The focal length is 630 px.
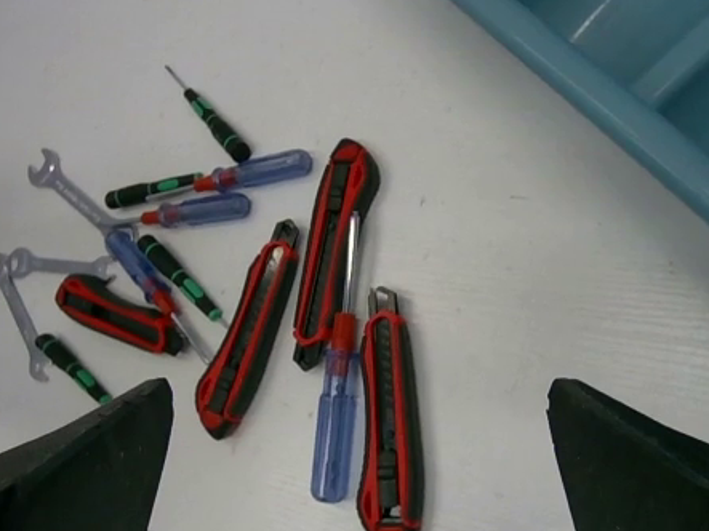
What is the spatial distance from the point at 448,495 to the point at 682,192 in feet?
0.683

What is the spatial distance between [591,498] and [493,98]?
32.7cm

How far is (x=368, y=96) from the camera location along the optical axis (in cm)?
45.3

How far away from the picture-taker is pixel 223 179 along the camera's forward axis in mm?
483

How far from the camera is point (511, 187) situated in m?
0.384

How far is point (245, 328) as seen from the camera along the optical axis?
1.443 feet

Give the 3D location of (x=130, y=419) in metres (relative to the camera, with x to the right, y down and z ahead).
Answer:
(-0.044, 0.030, 0.123)

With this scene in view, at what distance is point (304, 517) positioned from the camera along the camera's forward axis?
0.397 m

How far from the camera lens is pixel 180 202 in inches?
20.29

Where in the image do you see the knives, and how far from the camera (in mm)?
(392, 418), 371 mm

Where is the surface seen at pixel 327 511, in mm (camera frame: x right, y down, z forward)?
(-17, 155, 391)

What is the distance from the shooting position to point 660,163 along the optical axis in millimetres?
256

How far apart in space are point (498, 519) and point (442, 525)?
0.034 m

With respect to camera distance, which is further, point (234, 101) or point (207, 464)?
point (234, 101)

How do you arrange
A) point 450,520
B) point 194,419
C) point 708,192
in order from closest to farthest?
point 708,192 < point 450,520 < point 194,419

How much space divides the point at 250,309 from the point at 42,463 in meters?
0.349

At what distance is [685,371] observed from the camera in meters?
0.314

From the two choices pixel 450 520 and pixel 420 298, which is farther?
pixel 420 298
